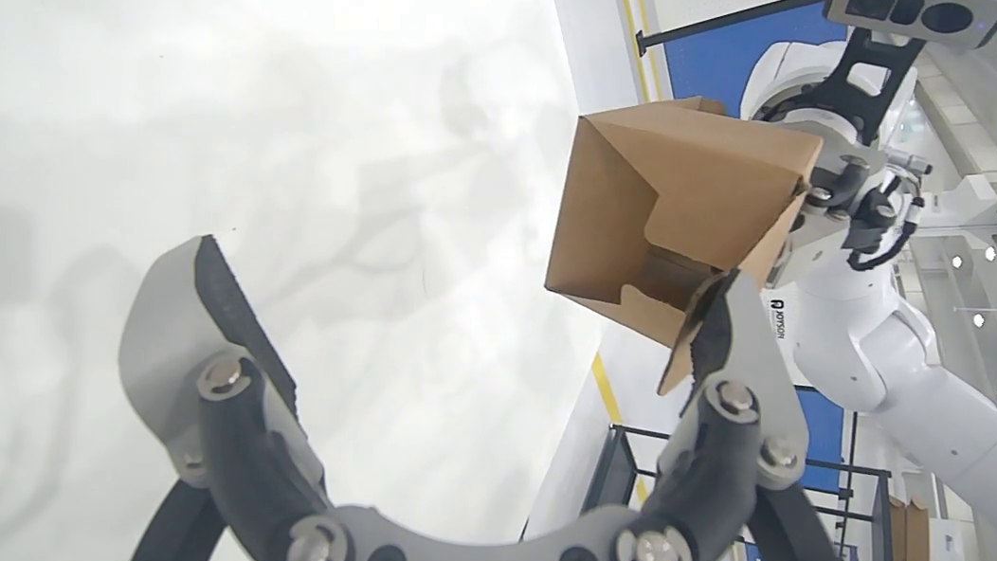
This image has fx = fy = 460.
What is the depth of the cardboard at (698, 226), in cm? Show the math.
Actual size ≈ 8.1 cm
Opposite edges: (566, 181), (778, 254)
Size in the image = √((778 − 566)² + (254 − 181)²) = 224 px
Depth = focal length × actual size ÷ size in the image = 460 × 8.1 ÷ 224 = 16.6 cm
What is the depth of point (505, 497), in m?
0.421
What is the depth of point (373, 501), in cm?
28.6
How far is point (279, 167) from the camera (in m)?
0.235
